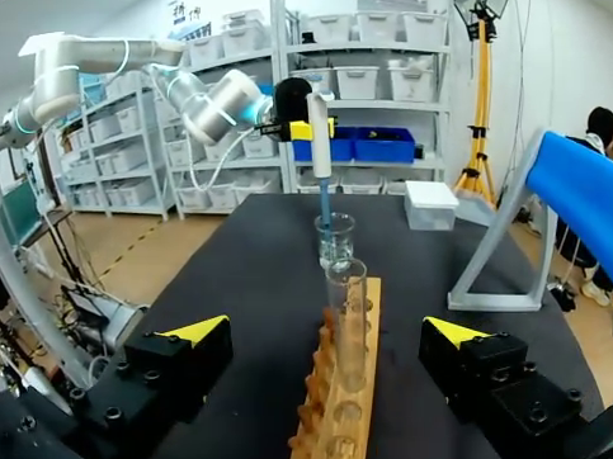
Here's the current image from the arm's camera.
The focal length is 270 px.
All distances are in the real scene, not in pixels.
Report the point-to-point distance between the spot at pixel [194, 53] and the spot at pixel [359, 121]. Answer: I'd say 1.54 meters.
Between the spot at pixel [301, 312] and the spot at pixel [194, 53], which is at greater depth? Answer: Farther: the spot at pixel [194, 53]
How far is the spot at pixel [452, 95] from me, looking through this camera? Answer: I'd estimate 1.45 meters.
Farther one, the spot at pixel [123, 145] or the spot at pixel [381, 383]? Answer: That would be the spot at pixel [123, 145].
